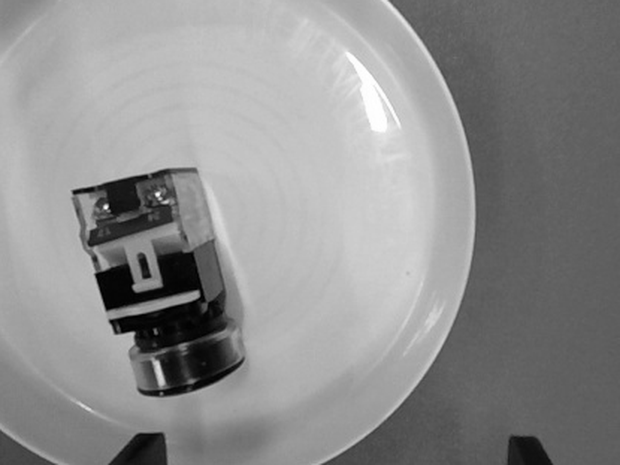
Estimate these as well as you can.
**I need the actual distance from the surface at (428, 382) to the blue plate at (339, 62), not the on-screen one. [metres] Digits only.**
0.117

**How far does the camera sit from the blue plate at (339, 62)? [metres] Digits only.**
0.194

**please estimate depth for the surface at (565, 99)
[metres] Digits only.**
0.195

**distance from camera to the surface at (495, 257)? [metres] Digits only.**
0.202

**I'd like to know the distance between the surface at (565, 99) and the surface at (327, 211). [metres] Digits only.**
0.092

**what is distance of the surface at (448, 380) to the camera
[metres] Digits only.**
0.207

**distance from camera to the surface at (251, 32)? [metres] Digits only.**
0.196

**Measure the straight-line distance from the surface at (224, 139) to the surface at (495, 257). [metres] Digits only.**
0.103

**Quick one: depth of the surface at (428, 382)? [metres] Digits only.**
0.208

